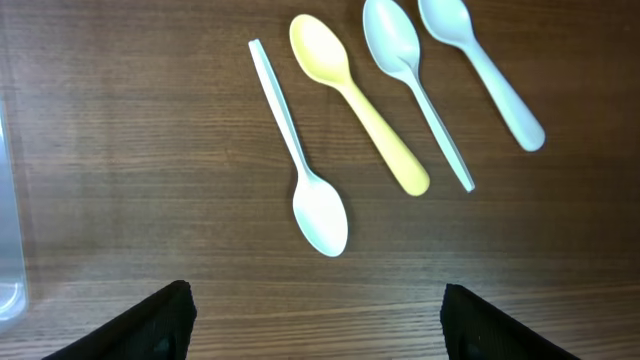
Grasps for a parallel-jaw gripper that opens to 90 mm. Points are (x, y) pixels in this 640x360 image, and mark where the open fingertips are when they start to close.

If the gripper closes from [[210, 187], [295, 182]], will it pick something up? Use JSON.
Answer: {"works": false, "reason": "slips"}

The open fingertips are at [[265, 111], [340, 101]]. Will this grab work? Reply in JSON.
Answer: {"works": false, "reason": "slips"}

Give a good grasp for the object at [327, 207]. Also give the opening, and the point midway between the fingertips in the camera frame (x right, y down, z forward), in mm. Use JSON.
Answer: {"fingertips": [[281, 204], [353, 192]], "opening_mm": 56, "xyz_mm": [1, 15, 250]}

